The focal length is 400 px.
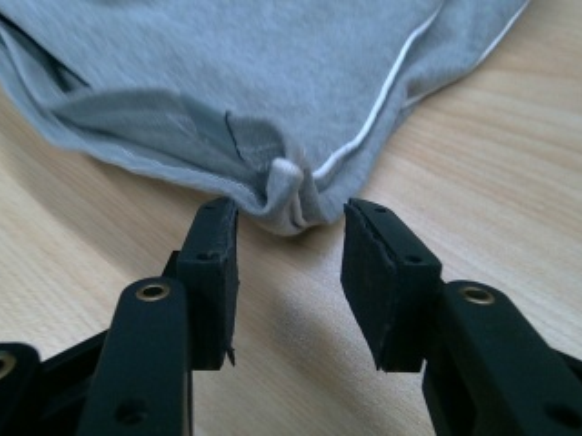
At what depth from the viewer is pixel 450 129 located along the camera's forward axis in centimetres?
17.0

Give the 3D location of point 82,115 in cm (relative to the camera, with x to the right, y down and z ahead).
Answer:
(-7.6, -3.8, 13.8)

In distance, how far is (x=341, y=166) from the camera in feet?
0.48

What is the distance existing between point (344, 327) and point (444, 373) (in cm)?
5.7

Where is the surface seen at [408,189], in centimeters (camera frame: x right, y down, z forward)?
(4.4, -1.1, 15.4)

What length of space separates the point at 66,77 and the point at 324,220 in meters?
0.13

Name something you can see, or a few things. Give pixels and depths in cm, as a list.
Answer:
- cloth (239, 62): 17.7 cm

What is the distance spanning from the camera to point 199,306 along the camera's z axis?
0.07 metres

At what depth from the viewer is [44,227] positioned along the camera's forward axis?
14.3 cm

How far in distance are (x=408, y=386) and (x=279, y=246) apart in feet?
0.20

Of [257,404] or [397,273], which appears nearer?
[397,273]

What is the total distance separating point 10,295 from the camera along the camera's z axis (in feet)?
0.42

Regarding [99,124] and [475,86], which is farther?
[475,86]

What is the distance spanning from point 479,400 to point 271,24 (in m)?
0.19

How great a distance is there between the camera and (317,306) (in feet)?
0.43

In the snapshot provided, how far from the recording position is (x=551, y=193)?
0.15 metres

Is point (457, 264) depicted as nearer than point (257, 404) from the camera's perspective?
No

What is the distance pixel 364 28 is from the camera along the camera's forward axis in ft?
0.62
